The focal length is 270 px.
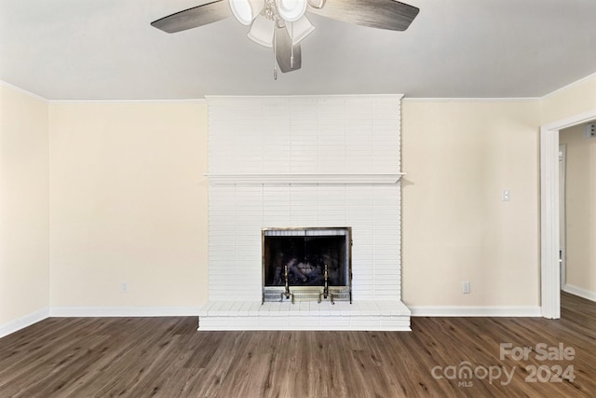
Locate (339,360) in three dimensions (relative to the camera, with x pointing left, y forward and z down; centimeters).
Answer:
(-32, 215, 126)

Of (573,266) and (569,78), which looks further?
(573,266)

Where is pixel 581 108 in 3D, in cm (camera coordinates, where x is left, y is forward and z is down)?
(-260, 252, -83)

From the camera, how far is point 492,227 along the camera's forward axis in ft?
9.68

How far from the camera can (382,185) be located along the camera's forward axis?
292cm

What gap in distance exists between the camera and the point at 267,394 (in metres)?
1.78

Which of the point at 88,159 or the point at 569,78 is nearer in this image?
the point at 569,78

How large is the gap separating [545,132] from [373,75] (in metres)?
2.02

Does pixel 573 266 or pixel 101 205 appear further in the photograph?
pixel 573 266

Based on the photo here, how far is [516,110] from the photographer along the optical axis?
295cm

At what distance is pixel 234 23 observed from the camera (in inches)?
66.4

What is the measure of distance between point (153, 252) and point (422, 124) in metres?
3.23

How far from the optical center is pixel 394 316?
8.61ft

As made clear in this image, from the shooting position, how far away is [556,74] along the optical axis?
238cm

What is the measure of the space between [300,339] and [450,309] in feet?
5.47

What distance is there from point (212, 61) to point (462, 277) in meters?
3.19

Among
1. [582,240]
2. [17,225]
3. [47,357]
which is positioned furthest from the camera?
[582,240]

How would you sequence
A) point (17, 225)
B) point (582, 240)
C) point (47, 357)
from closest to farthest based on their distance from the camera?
point (47, 357), point (17, 225), point (582, 240)

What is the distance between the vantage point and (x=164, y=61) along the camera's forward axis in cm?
214

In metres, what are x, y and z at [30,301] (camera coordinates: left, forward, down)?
(2.72, 2.79, 1.04)

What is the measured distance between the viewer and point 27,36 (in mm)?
1825

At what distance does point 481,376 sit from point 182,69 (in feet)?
10.8

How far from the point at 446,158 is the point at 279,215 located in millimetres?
1895
